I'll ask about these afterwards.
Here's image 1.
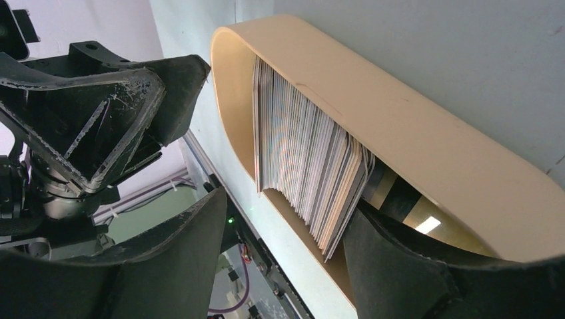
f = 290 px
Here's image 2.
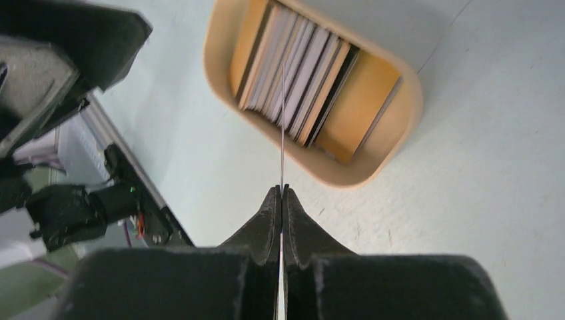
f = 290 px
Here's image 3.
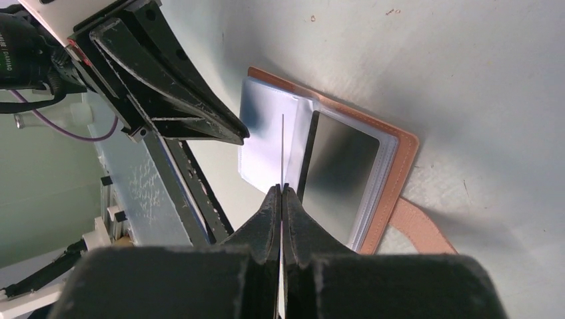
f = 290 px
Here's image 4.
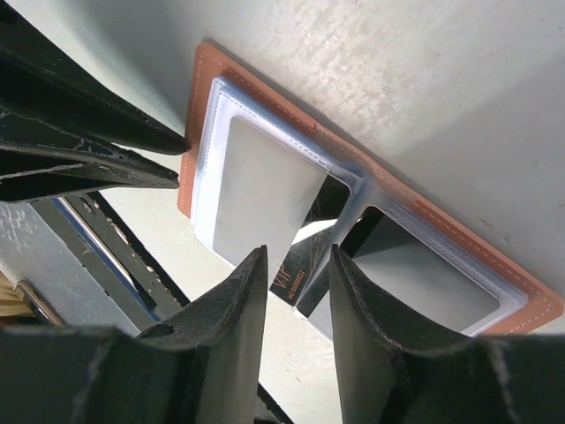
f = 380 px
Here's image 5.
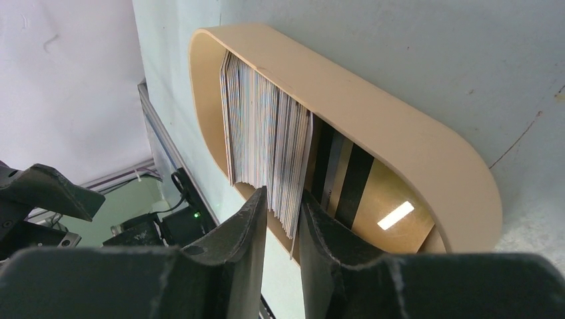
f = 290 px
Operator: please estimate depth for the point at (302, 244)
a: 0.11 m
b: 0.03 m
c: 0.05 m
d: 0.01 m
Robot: a
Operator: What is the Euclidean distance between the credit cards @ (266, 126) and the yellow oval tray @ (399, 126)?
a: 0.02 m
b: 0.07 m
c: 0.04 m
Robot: b
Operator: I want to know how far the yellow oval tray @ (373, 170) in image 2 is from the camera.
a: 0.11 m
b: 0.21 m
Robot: b
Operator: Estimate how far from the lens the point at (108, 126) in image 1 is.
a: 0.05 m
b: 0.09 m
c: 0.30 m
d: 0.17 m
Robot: d
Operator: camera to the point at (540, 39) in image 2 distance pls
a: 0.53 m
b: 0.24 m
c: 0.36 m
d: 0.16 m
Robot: d
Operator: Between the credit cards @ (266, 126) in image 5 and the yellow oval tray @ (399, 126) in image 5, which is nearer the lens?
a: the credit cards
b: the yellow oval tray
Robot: b
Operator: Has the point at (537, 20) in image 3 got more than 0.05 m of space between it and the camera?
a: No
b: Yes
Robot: b
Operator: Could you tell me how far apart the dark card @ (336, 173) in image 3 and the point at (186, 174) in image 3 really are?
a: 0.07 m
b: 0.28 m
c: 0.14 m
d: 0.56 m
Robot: b
